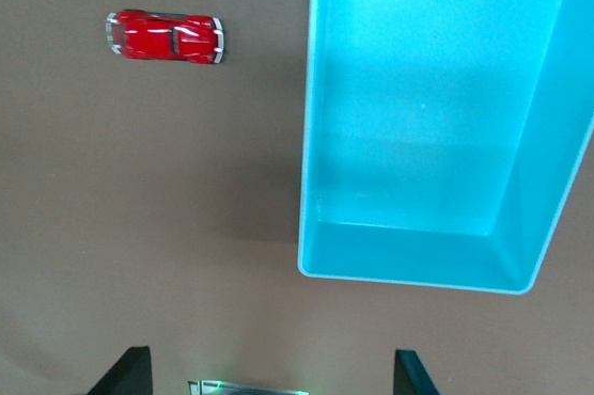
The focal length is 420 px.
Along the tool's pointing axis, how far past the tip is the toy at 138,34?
9.9 inches
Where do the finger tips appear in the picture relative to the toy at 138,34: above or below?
below
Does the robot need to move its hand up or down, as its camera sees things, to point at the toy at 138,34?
up
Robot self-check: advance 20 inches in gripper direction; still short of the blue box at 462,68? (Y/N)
N
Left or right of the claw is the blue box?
right
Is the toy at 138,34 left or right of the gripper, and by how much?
5.7 inches to the left
